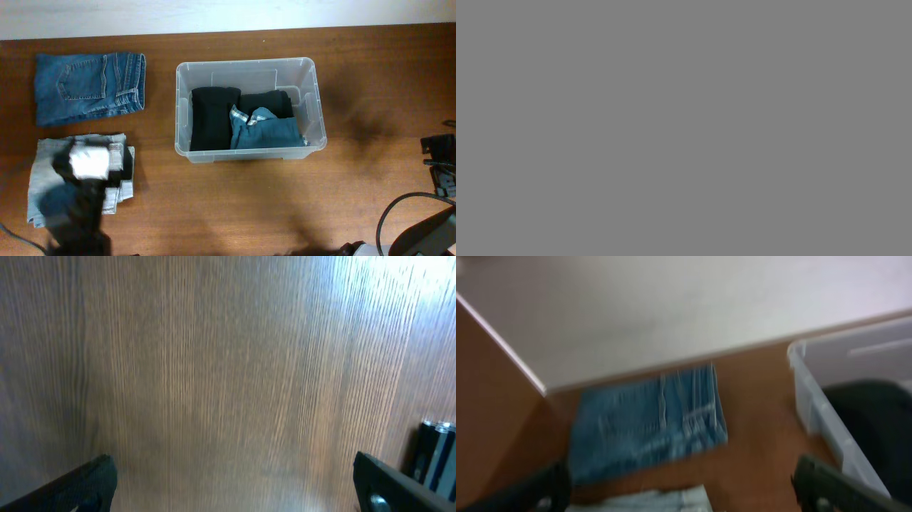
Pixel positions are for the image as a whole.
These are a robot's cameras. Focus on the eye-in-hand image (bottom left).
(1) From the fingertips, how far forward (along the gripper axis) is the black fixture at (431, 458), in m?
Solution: 0.093m
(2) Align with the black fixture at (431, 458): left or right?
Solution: Right
